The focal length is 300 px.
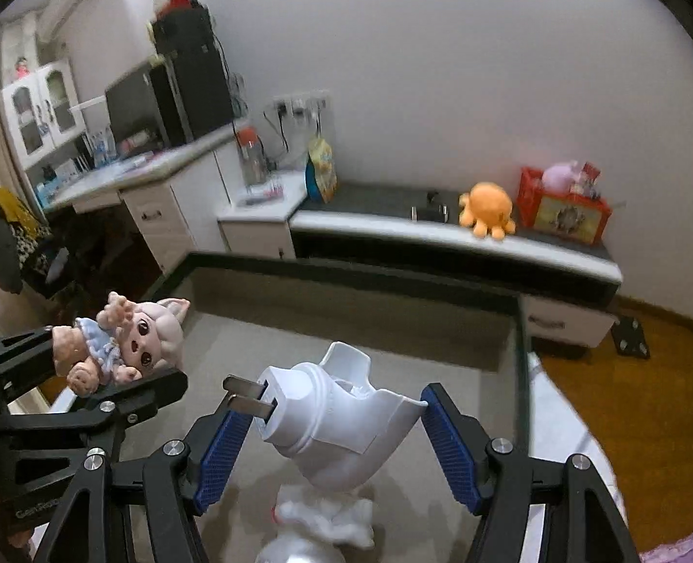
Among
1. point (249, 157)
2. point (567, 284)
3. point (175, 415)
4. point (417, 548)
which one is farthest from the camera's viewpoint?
point (249, 157)

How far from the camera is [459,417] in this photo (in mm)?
84

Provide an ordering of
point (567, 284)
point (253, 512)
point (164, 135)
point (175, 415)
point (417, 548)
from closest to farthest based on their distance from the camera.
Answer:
1. point (417, 548)
2. point (253, 512)
3. point (175, 415)
4. point (567, 284)
5. point (164, 135)

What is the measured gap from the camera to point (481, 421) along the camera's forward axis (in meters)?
0.162

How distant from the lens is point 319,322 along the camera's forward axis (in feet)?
0.775

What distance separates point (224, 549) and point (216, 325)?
18.4cm

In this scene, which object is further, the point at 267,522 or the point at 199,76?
the point at 199,76

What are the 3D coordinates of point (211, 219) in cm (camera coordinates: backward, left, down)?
(-102.1, 49.8, -24.0)

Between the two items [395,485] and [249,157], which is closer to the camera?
[395,485]

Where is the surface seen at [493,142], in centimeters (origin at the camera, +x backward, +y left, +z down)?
(-92.4, -53.8, -52.1)

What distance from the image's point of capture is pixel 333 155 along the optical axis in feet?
3.805

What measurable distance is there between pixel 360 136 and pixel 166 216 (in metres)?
0.773

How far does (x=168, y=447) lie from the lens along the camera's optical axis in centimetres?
6.3

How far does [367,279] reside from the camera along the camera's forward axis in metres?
0.214

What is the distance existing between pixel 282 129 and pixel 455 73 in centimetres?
71.2

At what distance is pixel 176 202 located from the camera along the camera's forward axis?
84.8cm

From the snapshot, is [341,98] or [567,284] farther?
[341,98]

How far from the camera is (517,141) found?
2.901 ft

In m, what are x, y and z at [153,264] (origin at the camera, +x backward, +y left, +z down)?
(-1.678, 1.258, -0.143)

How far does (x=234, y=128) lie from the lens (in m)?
1.041

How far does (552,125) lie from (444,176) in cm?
49.8

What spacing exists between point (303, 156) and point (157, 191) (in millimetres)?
609

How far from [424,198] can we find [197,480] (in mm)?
1101
